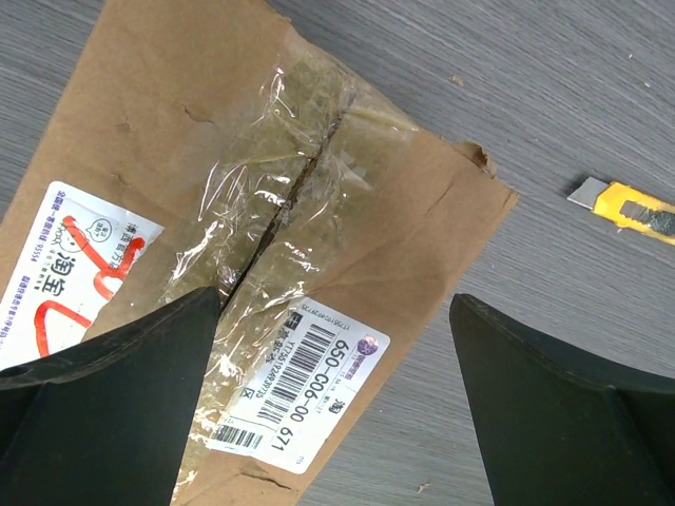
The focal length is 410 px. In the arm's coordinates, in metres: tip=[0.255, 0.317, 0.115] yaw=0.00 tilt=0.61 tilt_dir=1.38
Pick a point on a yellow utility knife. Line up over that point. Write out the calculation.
Yellow utility knife: at (622, 206)
Going straight down, the gripper lands at: (329, 296)
Error right in the picture ≈ 0.197 m
Error up in the picture ≈ 0.018 m
Picture right, in the arm's axes = (cos(yaw), sin(yaw)) = (cos(0.00), sin(0.00)) = (1.000, 0.000)
Picture up, in the arm's axes = (-sin(yaw), cos(yaw)) = (0.000, 1.000)
Move = error right * picture right + error up * picture up = 0.197 * (1.000, 0.000) + 0.018 * (0.000, 1.000) = (0.197, 0.018) m
Goal = tip + move = (0.255, 0.317) + (0.197, 0.018) = (0.452, 0.335) m
Length of the move = sqrt(0.197^2 + 0.018^2) = 0.198 m
Lined up before the move (within 0.02 m)? 0.198 >= 0.02, so no
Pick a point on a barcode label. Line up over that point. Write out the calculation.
Barcode label: at (301, 385)
Going straight down, the gripper lands at: (329, 296)
Error right in the picture ≈ -0.011 m
Error up in the picture ≈ -0.039 m
Picture right, in the arm's axes = (cos(yaw), sin(yaw)) = (cos(0.00), sin(0.00)) = (1.000, 0.000)
Picture up, in the arm's axes = (-sin(yaw), cos(yaw)) = (0.000, 1.000)
Move = error right * picture right + error up * picture up = -0.011 * (1.000, 0.000) + (-0.039) * (0.000, 1.000) = (-0.011, -0.039) m
Goal = tip + move = (0.255, 0.317) + (-0.011, -0.039) = (0.244, 0.278) m
Length of the move = sqrt((-0.011)^2 + (-0.039)^2) = 0.041 m
Lined up before the move (within 0.02 m)? 0.041 >= 0.02, so no
